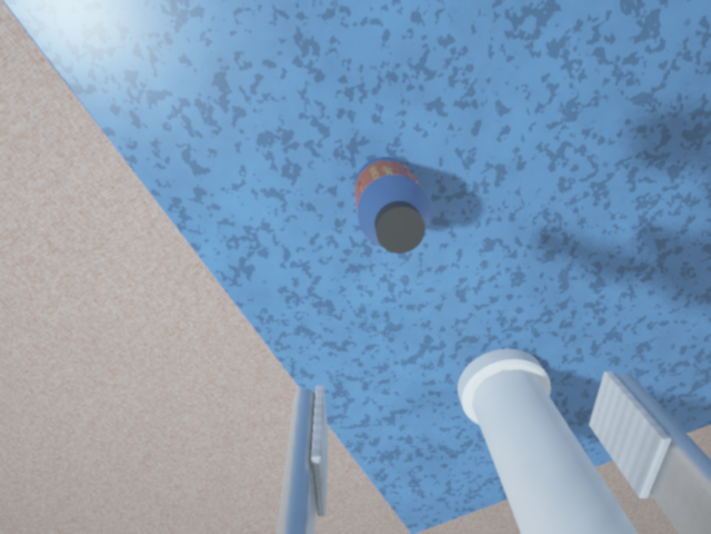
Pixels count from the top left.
Prompt: fingers to the bottle how far
Response: Approximately 16.2 cm.

Prompt: Looking at the gripper, is the spot at column 594, row 340 off to its left or its right?
Response: Right.

Prompt: The spot at column 573, row 345 sideways from the fingers: how far?
Response: 20.1 cm to the right.

